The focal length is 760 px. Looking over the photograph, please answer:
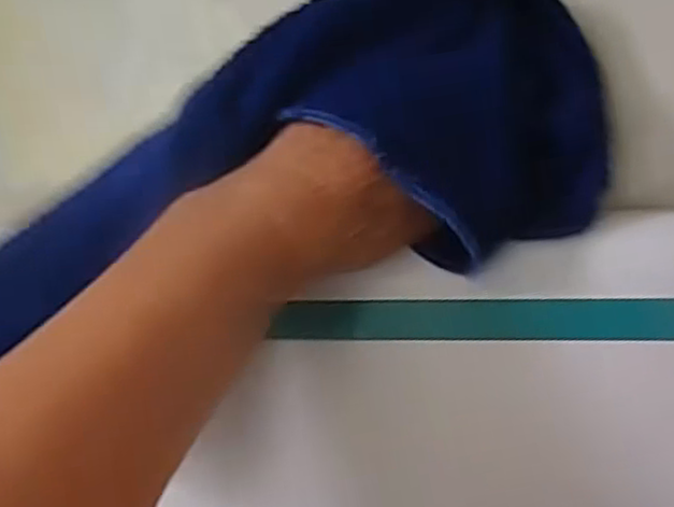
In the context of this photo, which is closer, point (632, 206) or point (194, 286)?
point (194, 286)

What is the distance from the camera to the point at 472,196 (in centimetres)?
26.0

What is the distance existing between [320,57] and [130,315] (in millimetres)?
122

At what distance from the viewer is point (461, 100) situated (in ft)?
0.890

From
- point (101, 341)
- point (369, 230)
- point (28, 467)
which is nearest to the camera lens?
point (28, 467)

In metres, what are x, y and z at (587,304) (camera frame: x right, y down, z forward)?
(0.087, 0.018, 0.256)

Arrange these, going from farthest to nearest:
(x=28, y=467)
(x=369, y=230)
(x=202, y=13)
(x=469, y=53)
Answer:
(x=202, y=13)
(x=469, y=53)
(x=369, y=230)
(x=28, y=467)

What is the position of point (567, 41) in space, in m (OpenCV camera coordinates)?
(0.090, -0.083, 0.293)

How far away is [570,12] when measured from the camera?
0.307 m

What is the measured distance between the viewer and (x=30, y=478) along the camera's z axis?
0.184 meters

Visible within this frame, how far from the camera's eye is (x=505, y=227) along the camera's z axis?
262 millimetres

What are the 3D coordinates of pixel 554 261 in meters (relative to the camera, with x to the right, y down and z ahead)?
(0.076, 0.003, 0.259)

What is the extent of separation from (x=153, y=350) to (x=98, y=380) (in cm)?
1.5

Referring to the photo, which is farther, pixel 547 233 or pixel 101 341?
pixel 547 233

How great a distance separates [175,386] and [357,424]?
0.097 meters

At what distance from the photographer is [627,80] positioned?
0.991 ft

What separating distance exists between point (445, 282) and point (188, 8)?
190 mm

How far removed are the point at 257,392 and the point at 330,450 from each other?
0.116 ft

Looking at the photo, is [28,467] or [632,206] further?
[632,206]

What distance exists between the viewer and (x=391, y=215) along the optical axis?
0.256 m

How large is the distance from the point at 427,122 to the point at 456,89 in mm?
18

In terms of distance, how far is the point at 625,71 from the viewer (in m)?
0.302

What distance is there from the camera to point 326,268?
0.813ft
